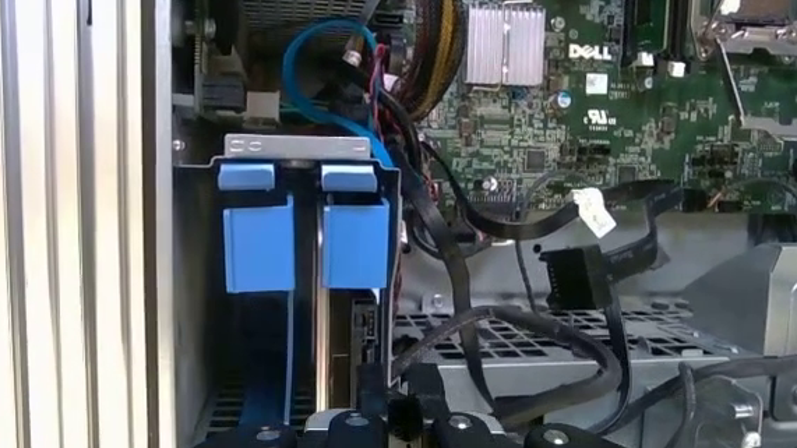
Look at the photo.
If a horizontal line swept up the image from its bottom edge, which would it touch first, the white tag located at (591, 201) or the black connector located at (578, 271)?
1. the white tag
2. the black connector
2.
If the camera may only move in a straight line, which of the white tag located at (591, 201) or the black connector is the longer trip to bump?
1. the black connector
2. the white tag
2.
Relative to the white tag located at (591, 201), is steering to the left a move toward or away from it?
1. toward
2. away from
2.
Suppose a robot must pull the black connector, not push it, so it lines up with the image centre. Which side of the black connector should the gripper hold, right or left?
1. right
2. left
2.
If the black connector were perfectly sharp in this shot, would any blur on the white tag located at (591, 201) come from it being in front of the focus or behind the focus?
1. in front of the focus
2. behind the focus
2.
Which way should the black connector slide to reach the farther side edge of the photo, left or right?
1. left
2. right
1.
